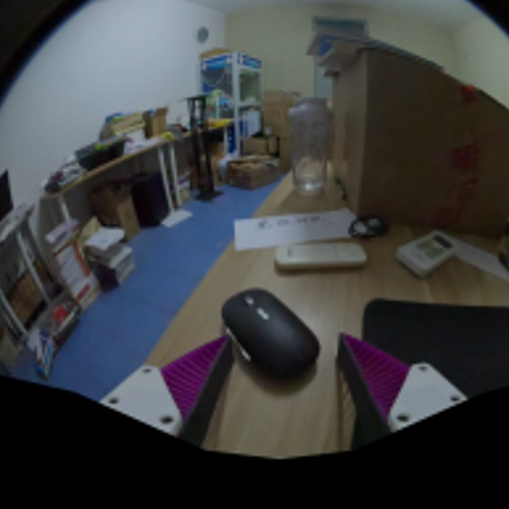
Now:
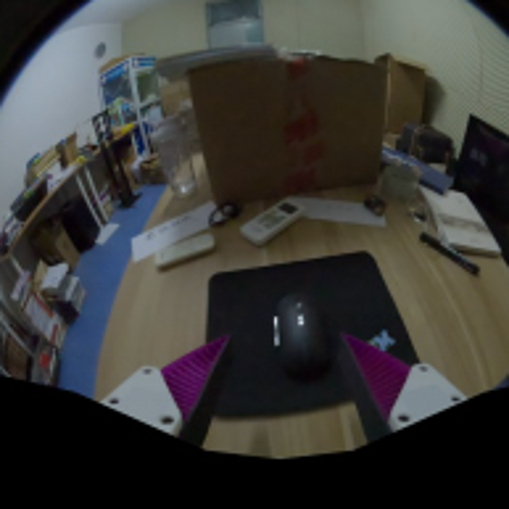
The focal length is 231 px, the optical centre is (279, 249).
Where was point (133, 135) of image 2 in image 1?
[226, 132]
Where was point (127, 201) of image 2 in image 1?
[206, 195]
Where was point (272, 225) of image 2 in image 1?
[434, 256]
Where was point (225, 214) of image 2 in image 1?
[370, 229]
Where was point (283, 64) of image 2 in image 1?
[457, 84]
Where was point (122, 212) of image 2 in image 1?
[198, 203]
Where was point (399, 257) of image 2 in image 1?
out of view
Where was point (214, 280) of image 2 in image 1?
[374, 308]
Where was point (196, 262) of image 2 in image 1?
[338, 276]
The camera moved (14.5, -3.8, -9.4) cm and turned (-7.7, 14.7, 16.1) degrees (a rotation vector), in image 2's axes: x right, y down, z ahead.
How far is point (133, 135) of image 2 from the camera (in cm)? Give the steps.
Match in image 1: (226, 132)
Lens distortion: too large to triangulate
Depth by eye ≈ 231.0 cm
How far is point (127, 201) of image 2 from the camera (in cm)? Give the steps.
Match in image 1: (206, 195)
Lens distortion: too large to triangulate
Depth by eye ≈ 210.7 cm
